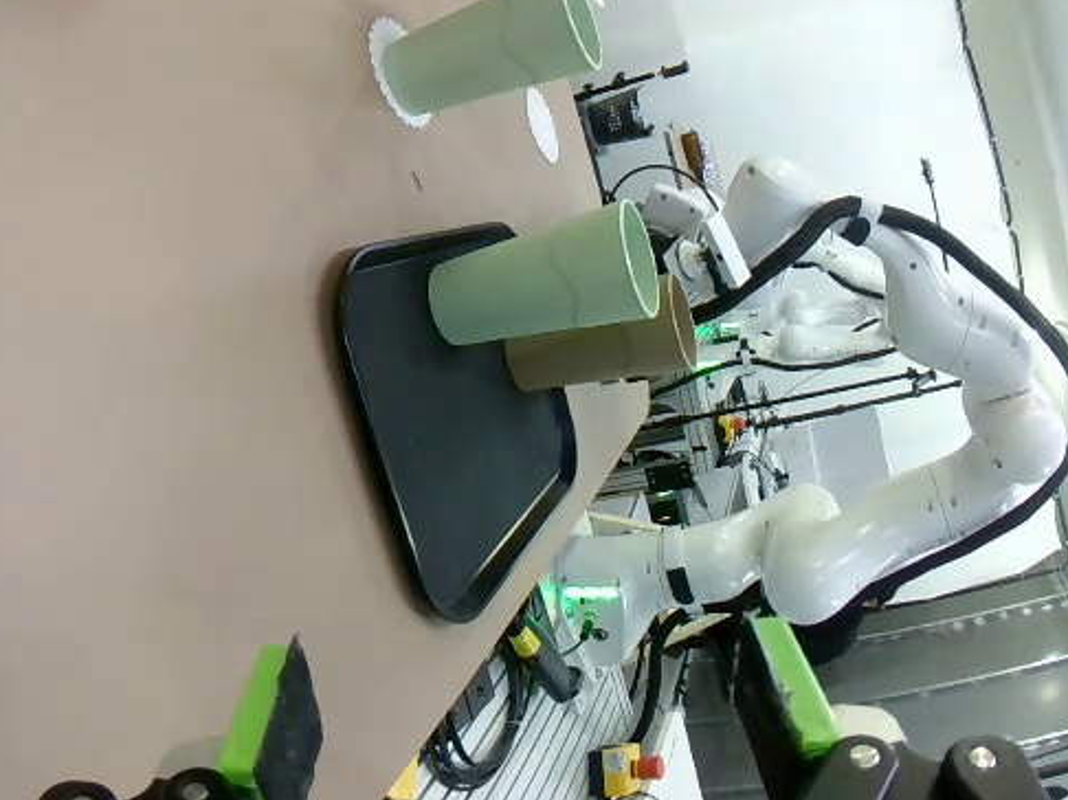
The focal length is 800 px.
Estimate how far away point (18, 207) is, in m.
0.273
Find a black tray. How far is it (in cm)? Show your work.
Location: (473, 456)
Opposite edges: (408, 240), (513, 566)
Apparent span = √((513 − 408)² + (566 − 240)²) = 342 px
Actual span ≈ 26.3 cm
Depth = focal length × actual span / apparent span = 800 × 26.3 / 342 = 61.5 cm
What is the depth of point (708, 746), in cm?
372.7
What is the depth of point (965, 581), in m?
3.383
